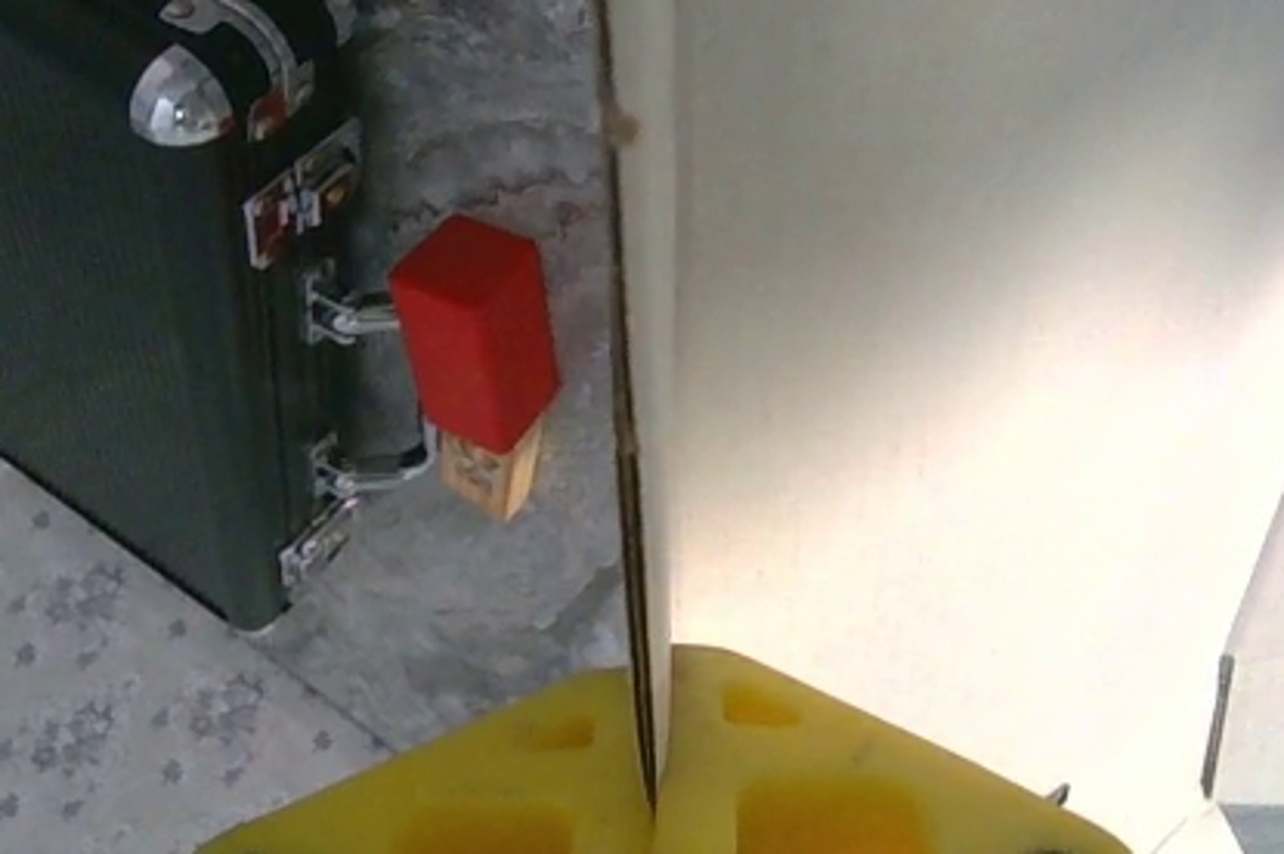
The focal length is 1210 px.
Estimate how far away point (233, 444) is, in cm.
36.6
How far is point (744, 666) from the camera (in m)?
0.088
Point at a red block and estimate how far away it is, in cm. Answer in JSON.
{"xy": [471, 326], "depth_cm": 31.3}
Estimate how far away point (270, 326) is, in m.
0.335
